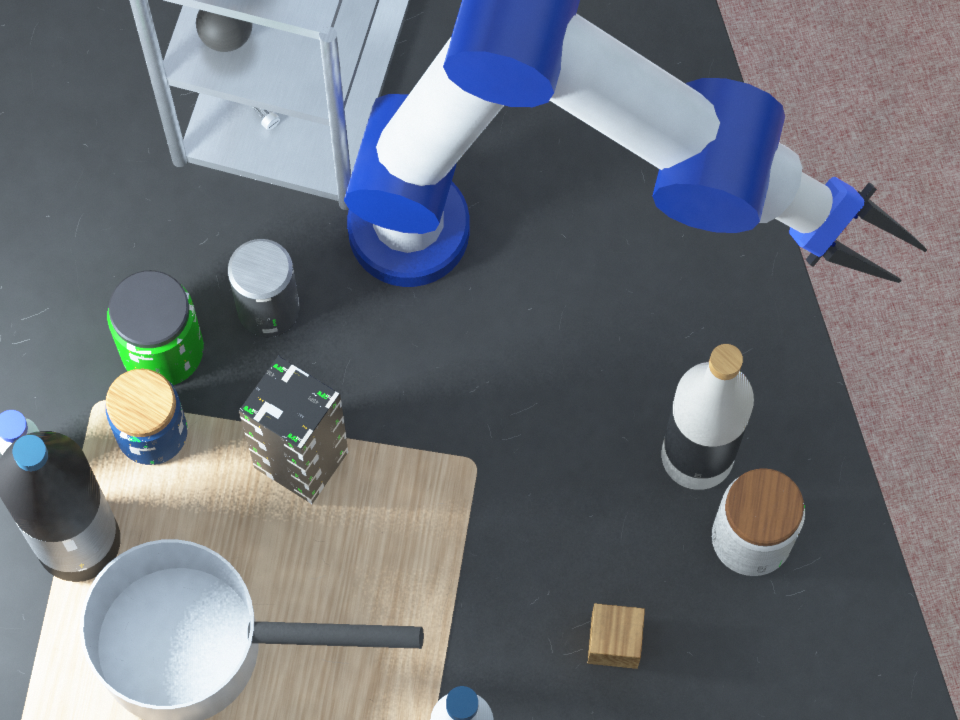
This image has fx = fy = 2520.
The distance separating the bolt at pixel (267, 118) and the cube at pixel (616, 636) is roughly sixty-eight centimetres.
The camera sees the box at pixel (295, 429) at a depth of two hundred forty-three centimetres.
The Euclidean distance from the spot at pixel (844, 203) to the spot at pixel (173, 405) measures seventy centimetres.
